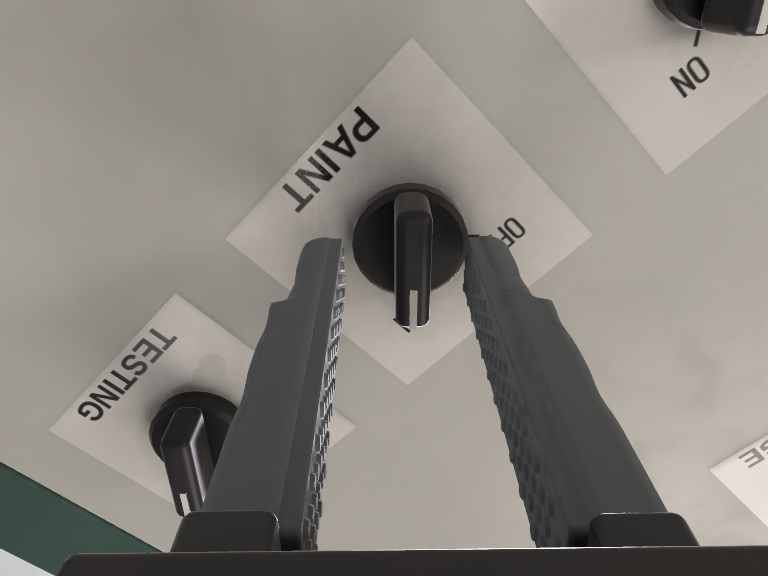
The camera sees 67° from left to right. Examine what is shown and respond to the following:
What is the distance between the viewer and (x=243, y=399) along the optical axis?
0.100 m

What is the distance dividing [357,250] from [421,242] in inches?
1.12

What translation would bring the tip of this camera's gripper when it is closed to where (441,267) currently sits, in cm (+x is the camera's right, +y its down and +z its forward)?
(1.2, 0.1, 1.2)

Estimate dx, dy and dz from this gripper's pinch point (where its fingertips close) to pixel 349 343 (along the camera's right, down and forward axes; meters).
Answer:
(-0.018, 0.027, 0.035)

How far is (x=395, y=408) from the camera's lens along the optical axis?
8.54 inches

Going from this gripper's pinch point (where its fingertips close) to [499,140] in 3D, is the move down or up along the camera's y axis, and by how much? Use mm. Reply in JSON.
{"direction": "up", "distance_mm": 36}

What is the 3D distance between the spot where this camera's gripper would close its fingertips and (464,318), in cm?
4.1

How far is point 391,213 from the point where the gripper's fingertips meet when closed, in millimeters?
16

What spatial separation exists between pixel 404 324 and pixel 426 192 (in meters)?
0.039

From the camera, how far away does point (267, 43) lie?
15.8 cm

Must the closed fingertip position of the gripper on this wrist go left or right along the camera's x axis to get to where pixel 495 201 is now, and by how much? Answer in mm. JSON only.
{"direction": "right", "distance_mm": 29}

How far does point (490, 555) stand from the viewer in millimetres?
60

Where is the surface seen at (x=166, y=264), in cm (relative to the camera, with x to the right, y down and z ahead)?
(-7.1, -0.8, 18.8)

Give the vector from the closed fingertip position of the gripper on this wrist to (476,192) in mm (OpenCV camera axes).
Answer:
(22, -22, 9)

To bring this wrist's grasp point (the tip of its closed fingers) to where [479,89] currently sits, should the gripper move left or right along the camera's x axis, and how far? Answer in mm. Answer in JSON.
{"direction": "right", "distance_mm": 21}

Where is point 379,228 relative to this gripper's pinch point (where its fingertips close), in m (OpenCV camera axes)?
(-0.007, -0.011, 0.005)

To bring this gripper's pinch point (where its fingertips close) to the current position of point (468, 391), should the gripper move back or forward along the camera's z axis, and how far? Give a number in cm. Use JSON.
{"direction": "forward", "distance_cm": 4.5}

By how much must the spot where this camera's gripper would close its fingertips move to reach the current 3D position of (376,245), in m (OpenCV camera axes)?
(-0.008, -0.006, 0.008)

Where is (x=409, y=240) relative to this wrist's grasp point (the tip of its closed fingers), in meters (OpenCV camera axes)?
(0.001, -0.006, -0.013)

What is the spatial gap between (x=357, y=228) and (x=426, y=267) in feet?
0.092
